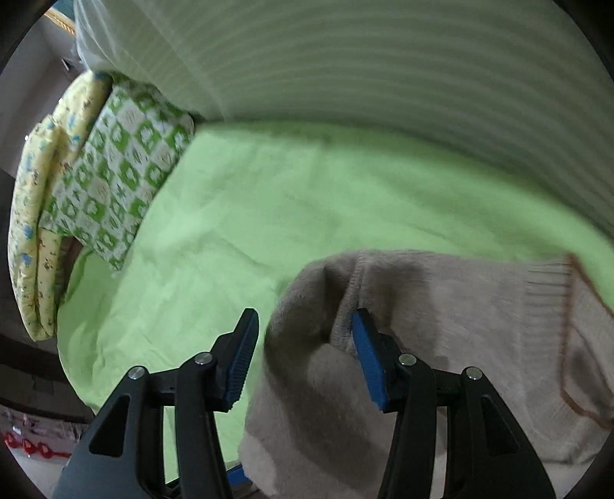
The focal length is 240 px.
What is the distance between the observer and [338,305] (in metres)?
0.12

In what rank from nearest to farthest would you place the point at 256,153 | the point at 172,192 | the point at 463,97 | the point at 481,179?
the point at 463,97 < the point at 481,179 < the point at 256,153 < the point at 172,192

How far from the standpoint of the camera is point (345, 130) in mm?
148

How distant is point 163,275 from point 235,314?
0.435 ft

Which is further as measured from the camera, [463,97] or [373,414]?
[373,414]

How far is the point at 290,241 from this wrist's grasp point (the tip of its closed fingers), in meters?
0.05

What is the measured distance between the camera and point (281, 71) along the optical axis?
0.12 meters

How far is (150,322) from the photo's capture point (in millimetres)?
249

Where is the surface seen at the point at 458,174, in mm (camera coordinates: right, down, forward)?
(84, -41, 103)

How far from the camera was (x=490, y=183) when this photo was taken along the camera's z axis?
0.09 meters

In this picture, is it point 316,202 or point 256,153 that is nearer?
point 316,202

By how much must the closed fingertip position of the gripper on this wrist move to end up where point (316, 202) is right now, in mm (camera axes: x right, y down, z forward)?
(8, -69, 25)

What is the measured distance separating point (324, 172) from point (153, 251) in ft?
0.82

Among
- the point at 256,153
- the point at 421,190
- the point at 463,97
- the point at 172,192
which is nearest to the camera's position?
the point at 463,97

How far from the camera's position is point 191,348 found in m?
0.20

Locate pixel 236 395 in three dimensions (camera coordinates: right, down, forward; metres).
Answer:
(-0.022, 0.048, 0.067)

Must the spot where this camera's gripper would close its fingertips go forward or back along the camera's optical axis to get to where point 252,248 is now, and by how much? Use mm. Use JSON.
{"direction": "forward", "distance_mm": 49}

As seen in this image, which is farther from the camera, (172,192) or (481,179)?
(172,192)

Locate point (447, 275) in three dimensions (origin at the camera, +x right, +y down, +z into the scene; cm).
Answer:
(7.1, 1.2, 10.0)

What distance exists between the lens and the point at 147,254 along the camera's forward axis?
28.4 cm

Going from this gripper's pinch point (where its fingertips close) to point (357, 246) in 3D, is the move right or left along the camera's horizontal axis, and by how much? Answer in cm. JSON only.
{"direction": "right", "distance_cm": 3.0}

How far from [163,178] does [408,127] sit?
338mm

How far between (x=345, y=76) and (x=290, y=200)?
0.09m

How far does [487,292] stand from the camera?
89mm

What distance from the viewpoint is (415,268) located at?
10.6 cm

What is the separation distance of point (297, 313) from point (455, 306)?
0.08m
